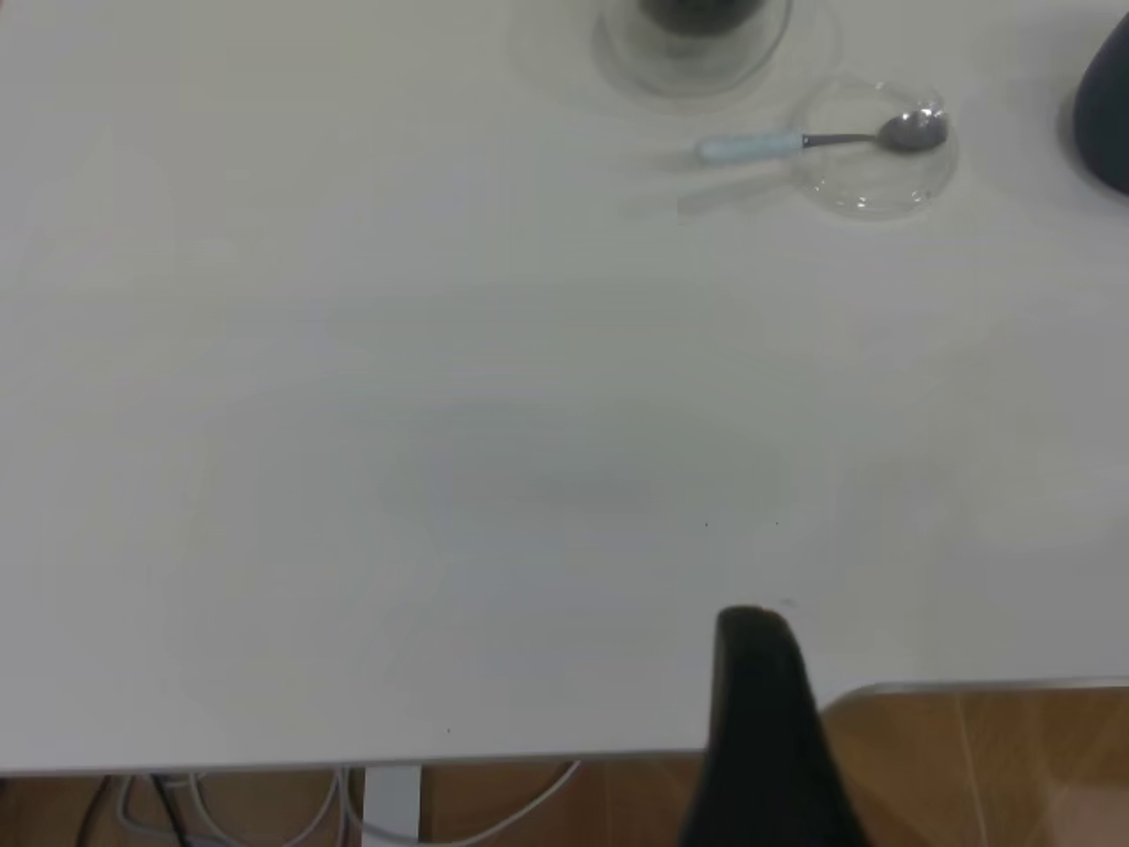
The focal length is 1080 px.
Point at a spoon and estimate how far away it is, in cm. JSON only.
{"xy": [919, 131], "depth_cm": 58.1}
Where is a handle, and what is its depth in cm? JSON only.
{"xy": [770, 145], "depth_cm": 57.8}
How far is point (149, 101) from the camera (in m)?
0.593
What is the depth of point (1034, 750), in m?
1.379
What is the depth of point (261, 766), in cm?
45.2
